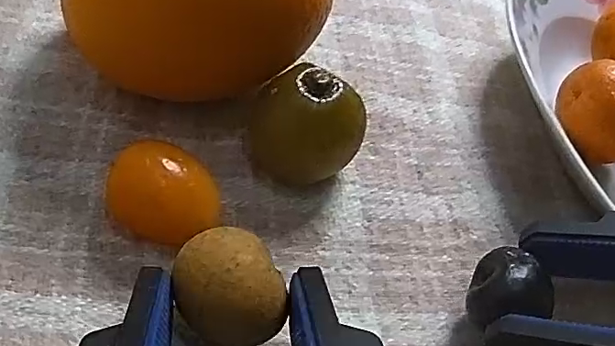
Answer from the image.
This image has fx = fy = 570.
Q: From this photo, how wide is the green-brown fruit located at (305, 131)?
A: ~3.0 cm
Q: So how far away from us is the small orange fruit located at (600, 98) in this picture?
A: ~16.6 cm
